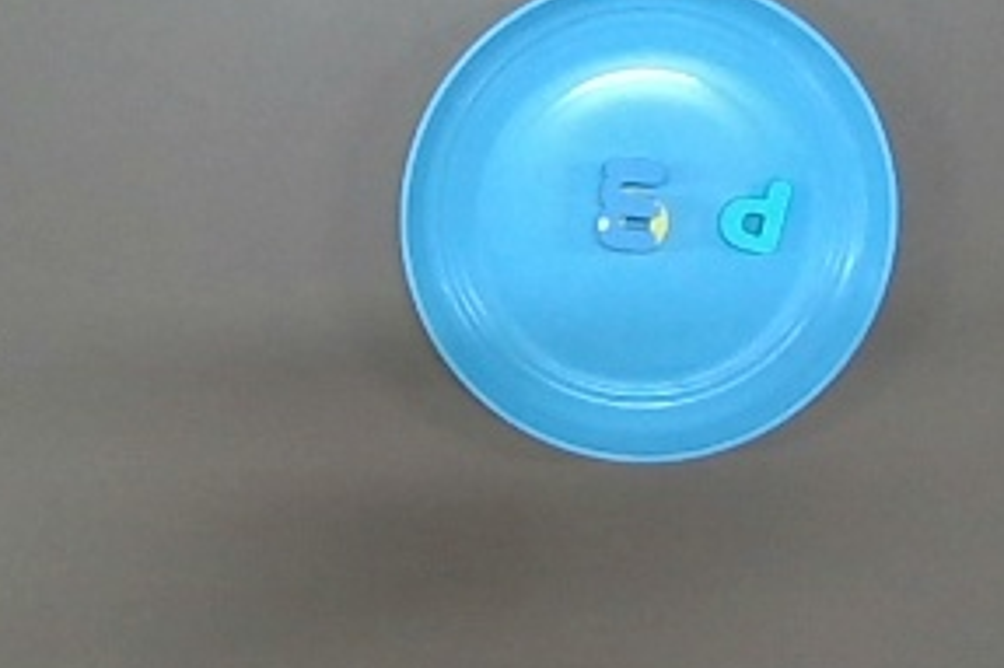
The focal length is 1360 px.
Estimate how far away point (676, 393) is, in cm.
56.3
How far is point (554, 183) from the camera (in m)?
0.554
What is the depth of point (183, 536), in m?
0.584
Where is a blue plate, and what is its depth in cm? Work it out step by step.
Position in the image: (648, 173)
Opposite edges: (404, 216), (897, 216)
Span in the image = 897 - 404 = 493 px
True span: about 19.6 cm
Distance from the camera = focal length * true span / span in the image = 1360 * 19.6 / 493 = 54.1 cm
